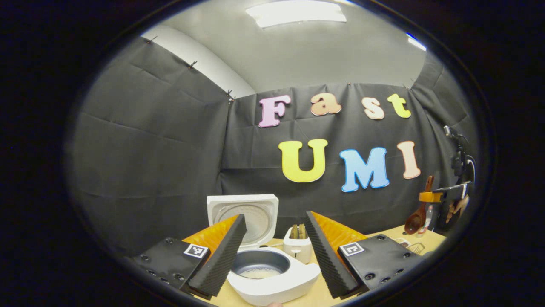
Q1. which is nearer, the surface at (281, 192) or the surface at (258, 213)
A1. surface at (258, 213)

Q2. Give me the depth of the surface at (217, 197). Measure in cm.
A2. 41.2

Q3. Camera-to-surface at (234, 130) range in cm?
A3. 126.8

